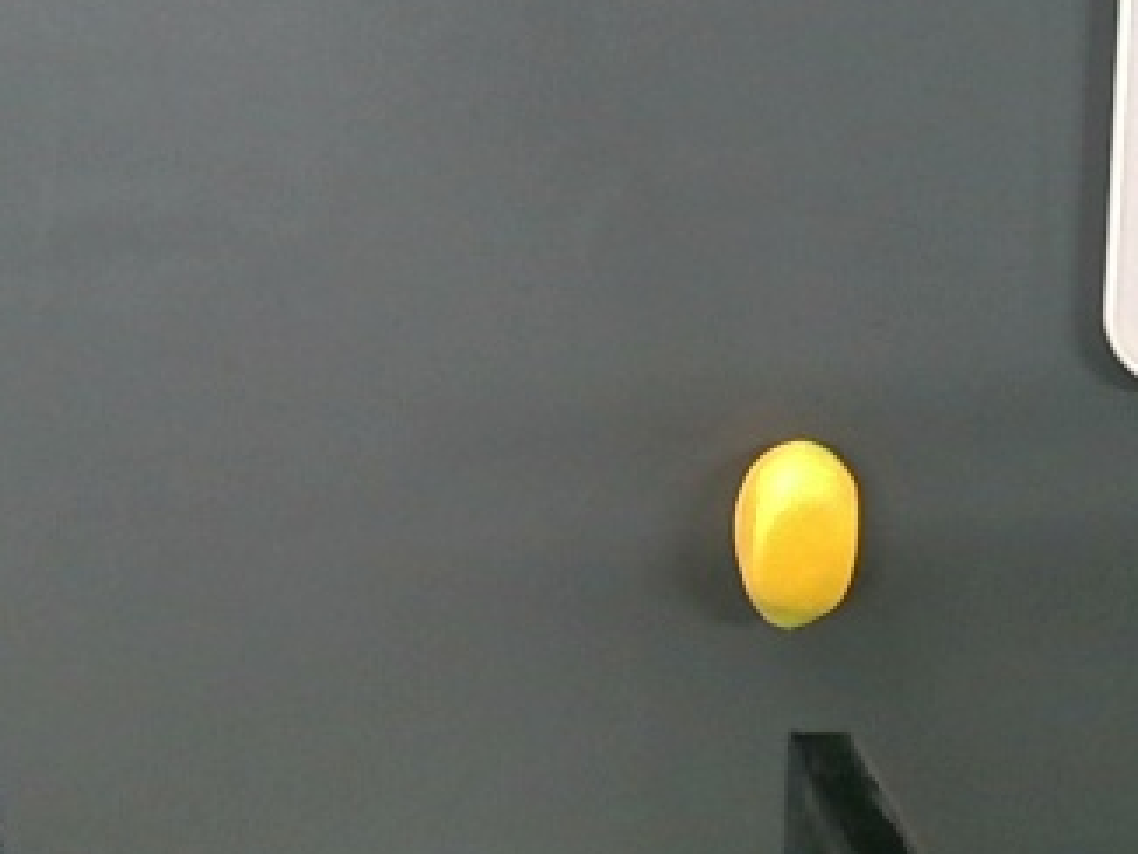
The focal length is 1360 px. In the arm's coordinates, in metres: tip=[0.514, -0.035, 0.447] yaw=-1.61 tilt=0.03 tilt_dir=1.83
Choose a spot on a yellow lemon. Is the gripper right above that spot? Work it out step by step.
Yellow lemon: pixel (793, 537)
Going straight down, the gripper lands at: (477, 247)
Offset right in the image ≈ 0.133 m
Offset up in the image ≈ -0.117 m
Image right, in the arm's axes = (cos(yaw), sin(yaw)) = (cos(-1.61), sin(-1.61)) = (-0.039, -0.999)
Image up, in the arm's axes = (-sin(yaw), cos(yaw)) = (0.999, -0.039)
Move = offset right × image right + offset up × image up = 0.133 × (-0.039, -0.999) + (-0.117) × (0.999, -0.039) = (-0.122, -0.128) m
Goal = tip + move = (0.514, -0.035) + (-0.122, -0.128) = (0.392, -0.163) m
Distance to move = √((-0.122)² + (-0.128)²) = 0.177 m
Lined up (within 0.02 m)? 0.177 ≥ 0.02, so no
